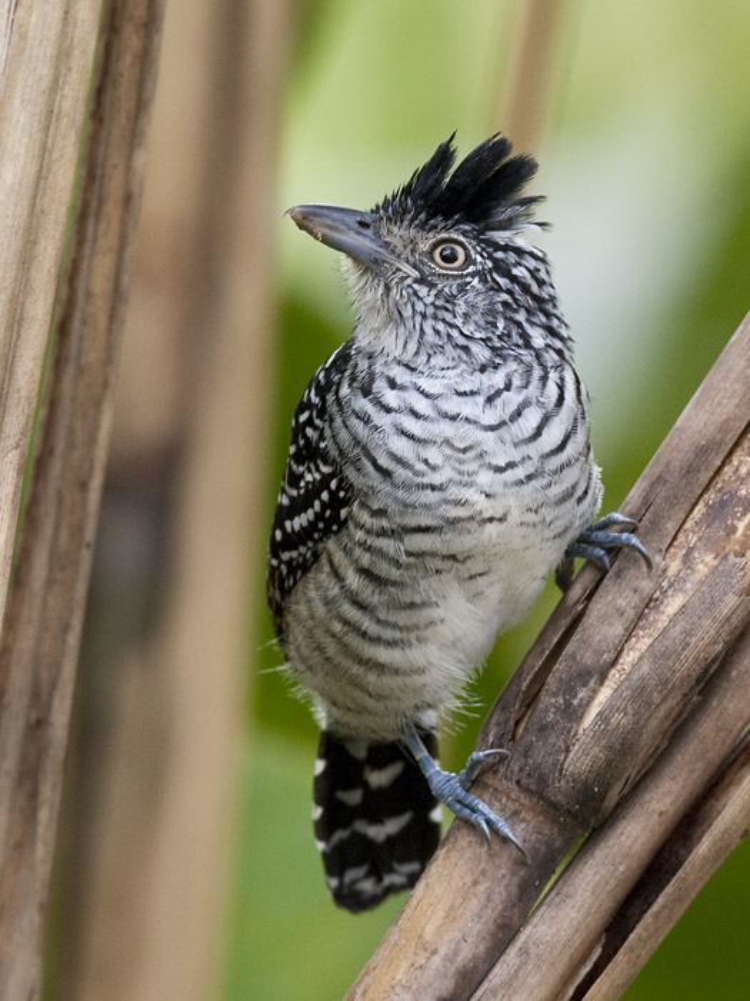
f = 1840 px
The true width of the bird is six centimetres.
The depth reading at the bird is thirty-two centimetres.
